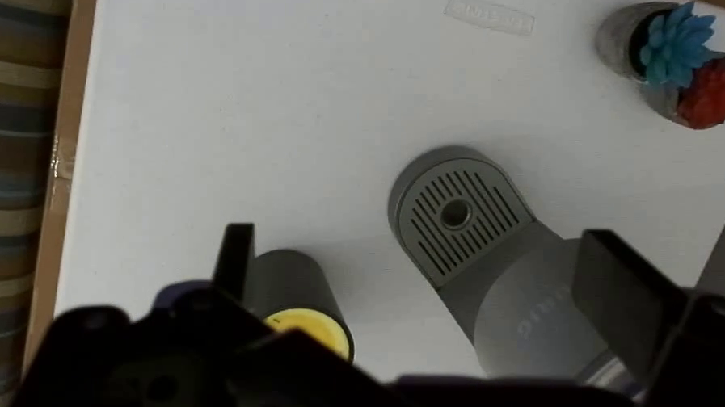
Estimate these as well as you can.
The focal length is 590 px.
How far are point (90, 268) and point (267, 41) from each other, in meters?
0.251 meters.
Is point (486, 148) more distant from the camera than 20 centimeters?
Yes.
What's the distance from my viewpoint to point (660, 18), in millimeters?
458 millimeters.
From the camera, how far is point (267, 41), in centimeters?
46.7 centimeters.
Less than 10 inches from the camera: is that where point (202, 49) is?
No.
